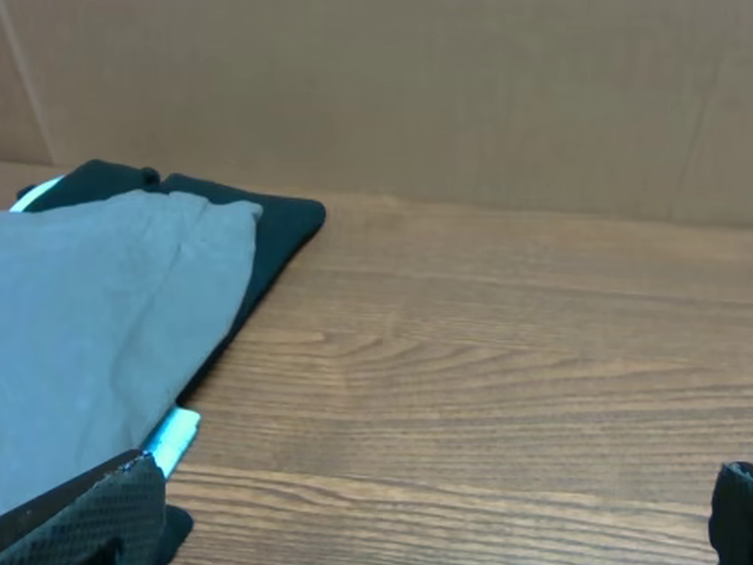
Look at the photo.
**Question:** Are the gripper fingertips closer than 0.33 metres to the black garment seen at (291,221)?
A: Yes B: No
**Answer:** B

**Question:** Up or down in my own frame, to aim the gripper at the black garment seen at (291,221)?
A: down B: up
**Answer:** A

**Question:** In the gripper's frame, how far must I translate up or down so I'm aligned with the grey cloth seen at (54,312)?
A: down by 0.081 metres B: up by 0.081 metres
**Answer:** A

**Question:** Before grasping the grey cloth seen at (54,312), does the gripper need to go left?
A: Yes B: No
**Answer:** A

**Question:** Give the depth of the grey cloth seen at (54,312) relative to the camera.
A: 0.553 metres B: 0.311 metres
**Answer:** B

